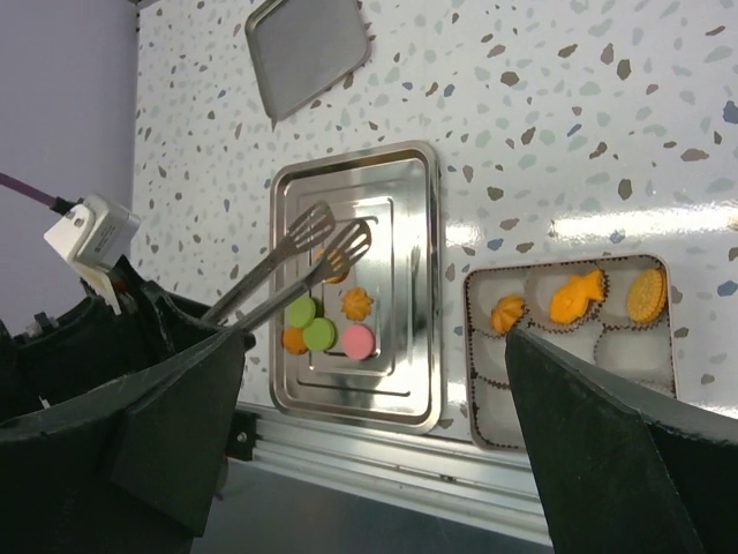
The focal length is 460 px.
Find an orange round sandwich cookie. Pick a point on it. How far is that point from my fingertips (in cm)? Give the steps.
Where the fingertips would meet: at (374, 338), depth ≈ 14.9 cm
Orange round sandwich cookie: at (647, 294), depth ≈ 39.1 cm
Ahead = object depth − fingertip depth = 39.1 − 14.9 = 24.2 cm
Right of the fingertips ≈ 23.5 cm
Down from the fingertips ≈ -0.9 cm
Total distance = √(ahead² + right² + down²) = √(24.2² + 23.5² + (-0.9)²) = 33.7 cm
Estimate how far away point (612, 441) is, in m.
0.08
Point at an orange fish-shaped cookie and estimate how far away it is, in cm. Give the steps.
Position in the image: (570, 302)
Opposite edges: (550, 317), (603, 276)
Size in the image = √((603 − 550)² + (317 − 276)²) = 67 px
Real size ≈ 6.1 cm
Depth = focal length × real size / size in the image = 460 × 6.1 / 67 = 41.9 cm
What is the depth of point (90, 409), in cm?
8.2
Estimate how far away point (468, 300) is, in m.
0.49
